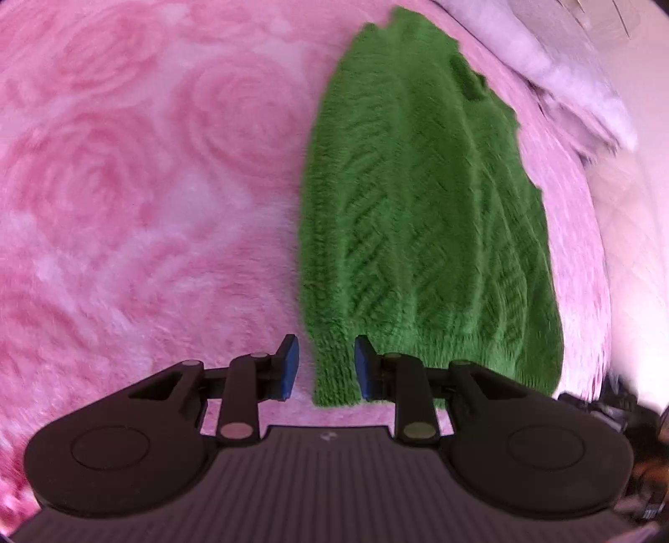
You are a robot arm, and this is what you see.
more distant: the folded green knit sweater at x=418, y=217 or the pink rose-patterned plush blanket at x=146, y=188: the folded green knit sweater
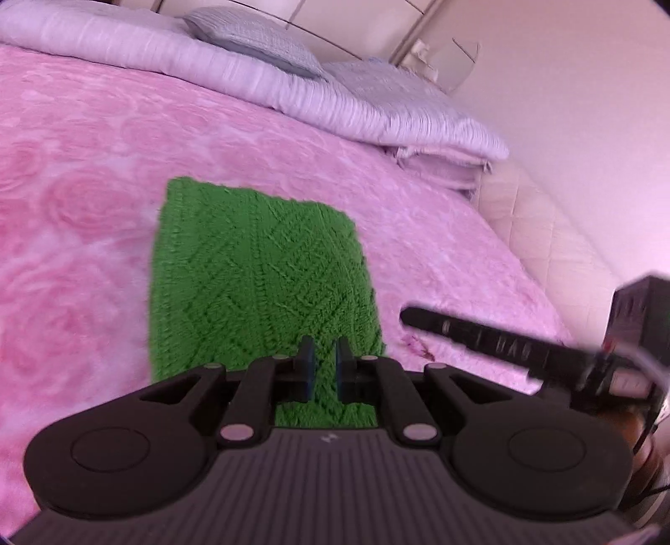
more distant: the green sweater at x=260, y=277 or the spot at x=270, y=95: the spot at x=270, y=95
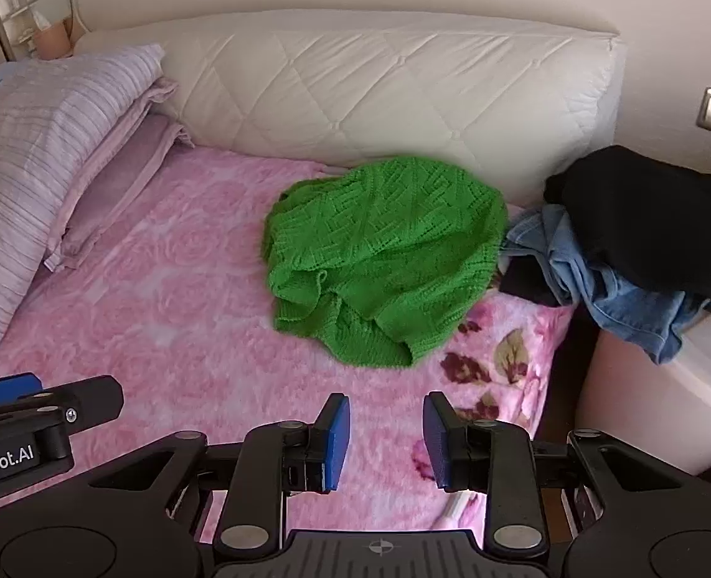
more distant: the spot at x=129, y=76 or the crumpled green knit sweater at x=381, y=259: the spot at x=129, y=76
